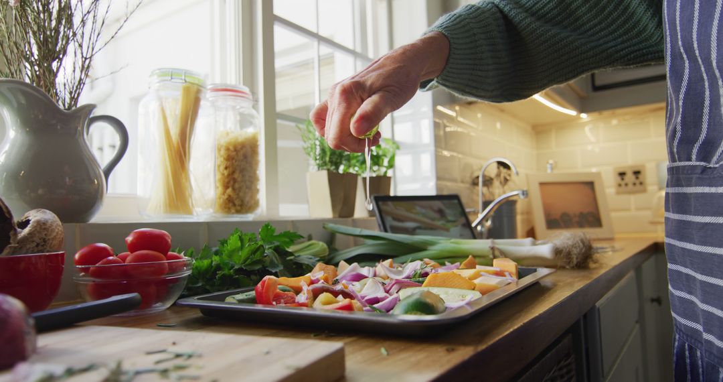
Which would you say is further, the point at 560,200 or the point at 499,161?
the point at 560,200

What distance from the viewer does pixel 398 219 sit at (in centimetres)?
149

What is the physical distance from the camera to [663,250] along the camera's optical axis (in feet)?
6.76

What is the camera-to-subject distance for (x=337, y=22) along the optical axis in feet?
6.66

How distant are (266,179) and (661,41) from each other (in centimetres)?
103

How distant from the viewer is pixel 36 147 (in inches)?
33.0

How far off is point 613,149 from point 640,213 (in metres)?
0.37

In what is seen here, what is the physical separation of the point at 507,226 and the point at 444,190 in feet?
0.97

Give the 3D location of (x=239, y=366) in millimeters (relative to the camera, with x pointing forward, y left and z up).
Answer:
(376, 87, -125)

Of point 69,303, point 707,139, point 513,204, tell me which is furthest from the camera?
point 513,204

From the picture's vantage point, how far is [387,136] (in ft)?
7.02

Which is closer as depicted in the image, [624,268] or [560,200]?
[624,268]

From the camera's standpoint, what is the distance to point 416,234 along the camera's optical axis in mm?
1503

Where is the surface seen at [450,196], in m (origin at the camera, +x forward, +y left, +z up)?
(1.67, -0.28, -0.02)

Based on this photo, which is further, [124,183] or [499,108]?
[499,108]

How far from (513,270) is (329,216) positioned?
0.74m

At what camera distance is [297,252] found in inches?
45.0

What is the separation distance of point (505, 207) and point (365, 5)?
100 centimetres

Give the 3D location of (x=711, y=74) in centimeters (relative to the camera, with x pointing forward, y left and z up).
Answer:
(64, -42, 14)

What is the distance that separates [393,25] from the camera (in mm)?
2188

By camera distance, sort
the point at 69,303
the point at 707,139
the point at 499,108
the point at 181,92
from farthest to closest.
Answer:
the point at 499,108
the point at 181,92
the point at 69,303
the point at 707,139

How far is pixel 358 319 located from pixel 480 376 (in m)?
0.14

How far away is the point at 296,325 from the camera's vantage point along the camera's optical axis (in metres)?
0.62
